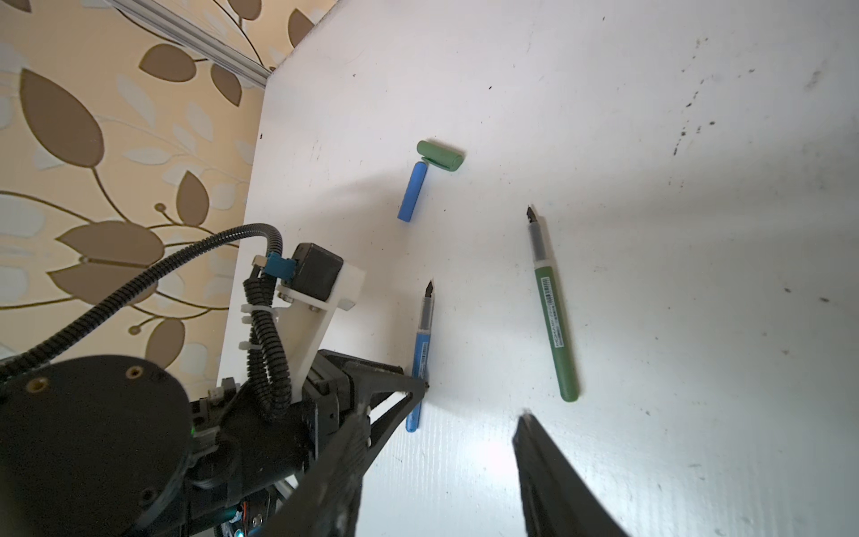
Depth-wise, along the approach, the green pen located at [550, 297] lies in front of the fingers by 0.104 m.
For alignment with the green pen located at [550, 297], the direction of travel is right.
The approach depth from the fingertips to the matte green cap located at [436, 155] is about 0.237 m.
The end effector points straight at the matte green cap located at [436, 155] after shifting 0.000 m right and 0.043 m up.
